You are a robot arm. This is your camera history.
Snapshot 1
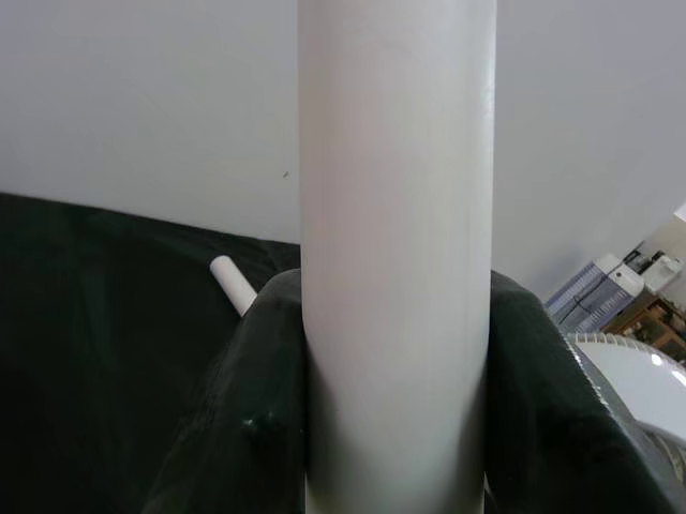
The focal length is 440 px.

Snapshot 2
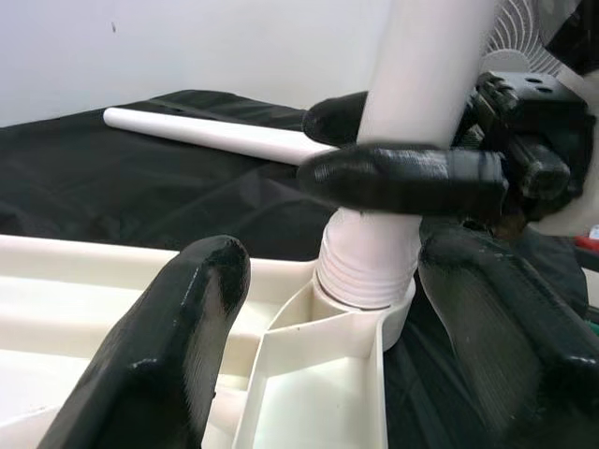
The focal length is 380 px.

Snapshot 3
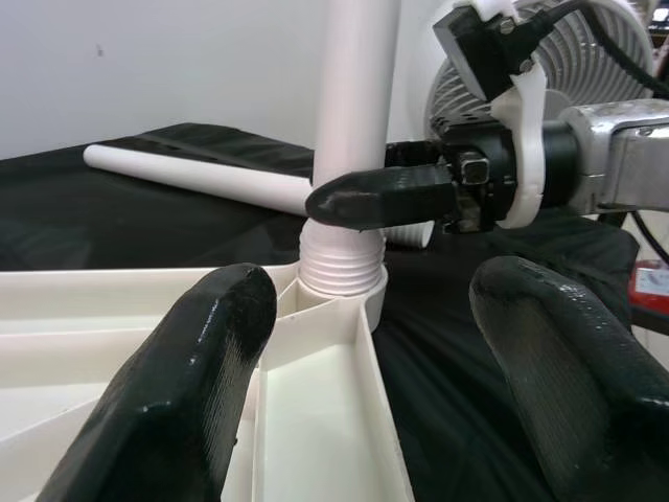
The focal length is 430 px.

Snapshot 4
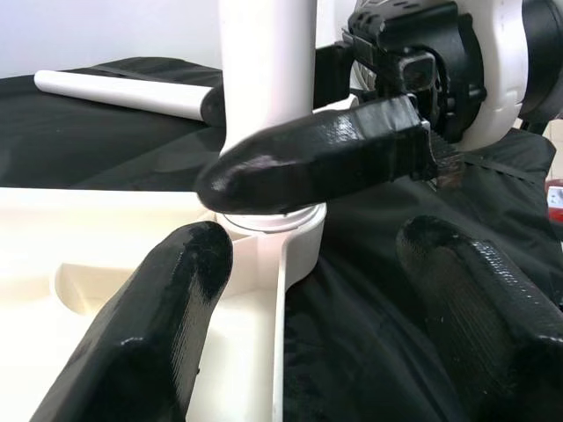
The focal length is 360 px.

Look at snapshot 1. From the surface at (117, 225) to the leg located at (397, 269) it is 53cm.
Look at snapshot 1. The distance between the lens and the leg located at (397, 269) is 6cm.
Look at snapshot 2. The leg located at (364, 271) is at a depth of 16cm.
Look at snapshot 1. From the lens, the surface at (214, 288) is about 55cm away.
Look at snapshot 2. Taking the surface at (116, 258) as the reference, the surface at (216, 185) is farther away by 12cm.
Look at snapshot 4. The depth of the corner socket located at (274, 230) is 15cm.
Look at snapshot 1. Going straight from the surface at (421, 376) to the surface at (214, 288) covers 52cm.
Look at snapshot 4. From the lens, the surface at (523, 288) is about 6cm away.
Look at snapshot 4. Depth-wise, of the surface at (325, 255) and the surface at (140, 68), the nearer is the surface at (325, 255).
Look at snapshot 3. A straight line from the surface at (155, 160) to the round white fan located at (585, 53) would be 40cm long.
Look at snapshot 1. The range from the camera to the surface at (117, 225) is 51cm.
